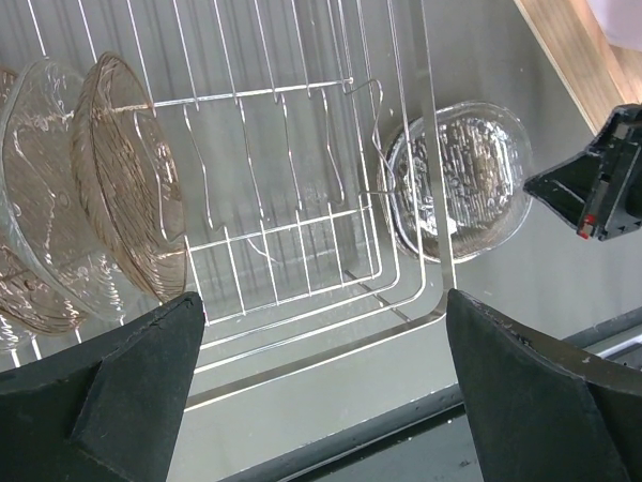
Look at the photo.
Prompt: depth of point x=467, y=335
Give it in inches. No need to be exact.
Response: 5 in

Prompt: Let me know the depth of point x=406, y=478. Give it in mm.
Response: 450 mm

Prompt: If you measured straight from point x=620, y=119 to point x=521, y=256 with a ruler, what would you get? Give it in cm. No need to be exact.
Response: 21 cm

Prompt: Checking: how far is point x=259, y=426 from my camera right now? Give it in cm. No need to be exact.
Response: 39 cm

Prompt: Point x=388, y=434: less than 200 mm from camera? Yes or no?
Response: No

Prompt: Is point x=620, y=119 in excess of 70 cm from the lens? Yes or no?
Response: No

